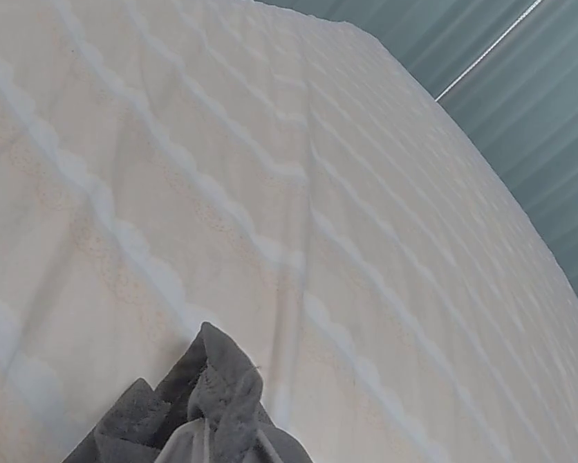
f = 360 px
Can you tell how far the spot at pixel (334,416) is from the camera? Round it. Around 19 cm.
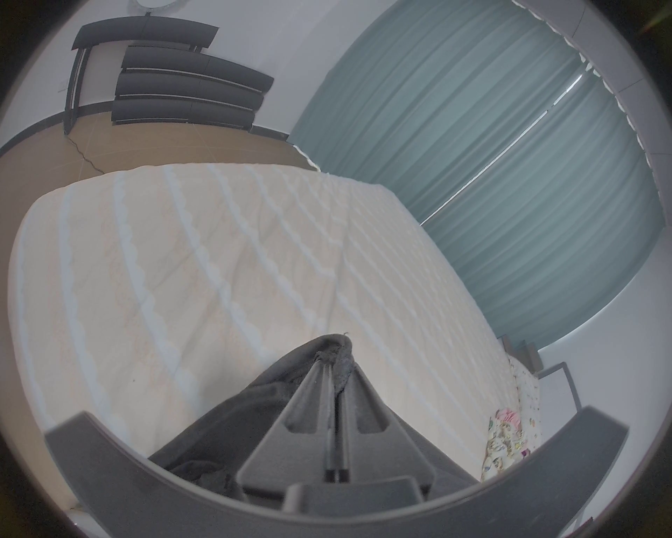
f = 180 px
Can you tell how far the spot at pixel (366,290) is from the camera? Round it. Around 33 cm.
